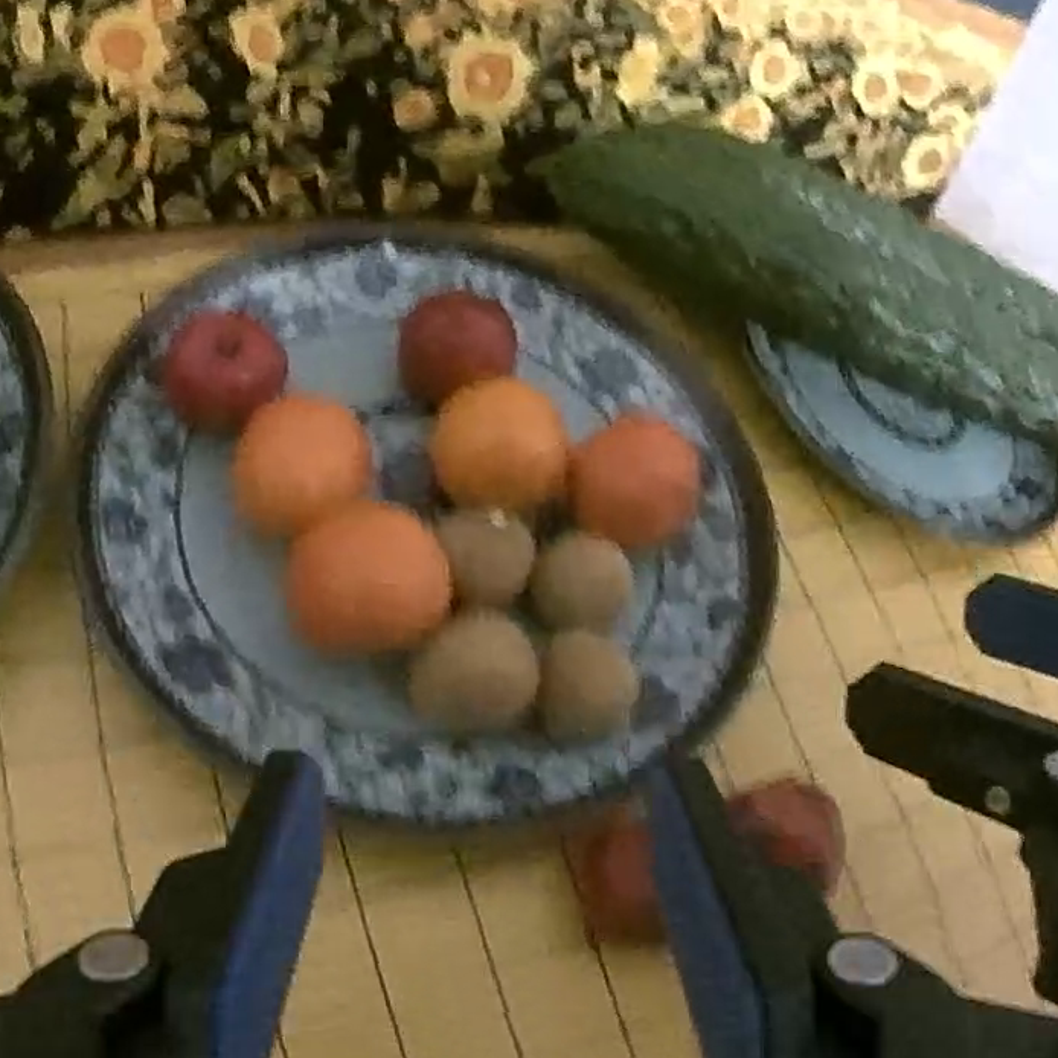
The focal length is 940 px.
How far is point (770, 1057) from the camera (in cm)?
6.7
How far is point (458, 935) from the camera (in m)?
0.187
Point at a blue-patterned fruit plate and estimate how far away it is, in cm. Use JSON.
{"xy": [971, 480], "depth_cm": 29.2}
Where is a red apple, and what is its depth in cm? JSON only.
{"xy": [226, 363], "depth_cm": 20.9}
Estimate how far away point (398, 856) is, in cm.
19.4
